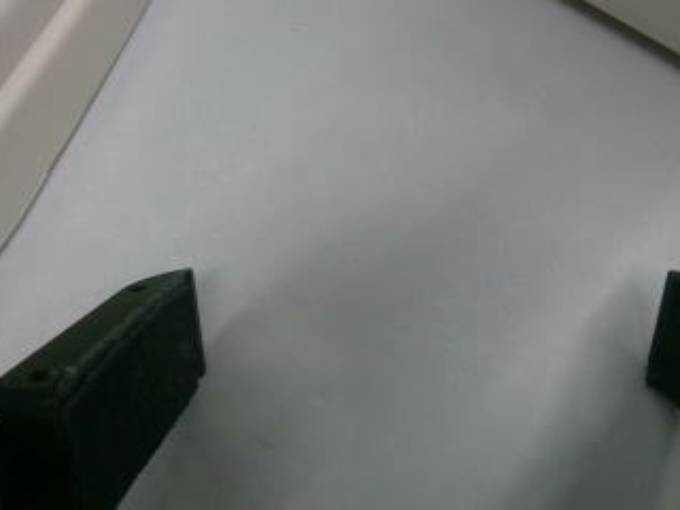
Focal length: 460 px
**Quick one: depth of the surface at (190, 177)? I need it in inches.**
4.8

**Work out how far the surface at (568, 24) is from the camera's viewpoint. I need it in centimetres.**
13.5

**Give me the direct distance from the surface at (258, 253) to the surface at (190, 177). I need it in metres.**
0.030

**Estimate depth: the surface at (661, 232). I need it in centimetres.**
10.4

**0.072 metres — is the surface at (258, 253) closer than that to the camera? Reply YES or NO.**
NO.

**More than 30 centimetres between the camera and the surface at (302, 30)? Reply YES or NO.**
NO.

